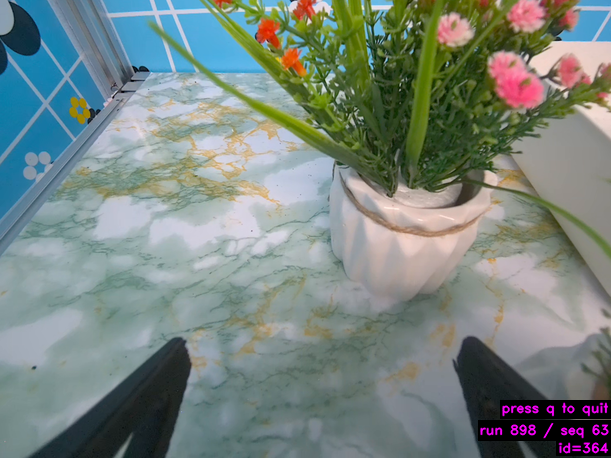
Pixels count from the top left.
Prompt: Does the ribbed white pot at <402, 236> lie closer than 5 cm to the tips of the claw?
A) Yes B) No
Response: B

